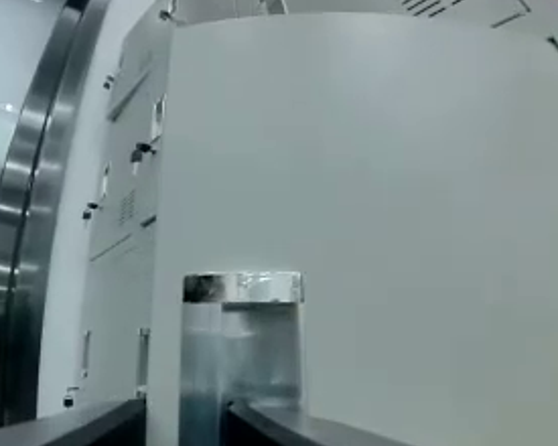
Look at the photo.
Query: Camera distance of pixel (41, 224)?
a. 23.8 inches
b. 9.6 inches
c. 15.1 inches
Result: a
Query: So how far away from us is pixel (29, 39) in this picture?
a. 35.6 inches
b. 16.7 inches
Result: a
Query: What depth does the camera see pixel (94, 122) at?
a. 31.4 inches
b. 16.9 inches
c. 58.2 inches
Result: a
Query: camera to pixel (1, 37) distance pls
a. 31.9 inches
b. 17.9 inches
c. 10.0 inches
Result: a
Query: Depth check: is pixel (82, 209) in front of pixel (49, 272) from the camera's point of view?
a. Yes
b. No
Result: b
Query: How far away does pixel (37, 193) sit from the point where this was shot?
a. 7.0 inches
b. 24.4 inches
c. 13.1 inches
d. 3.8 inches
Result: b
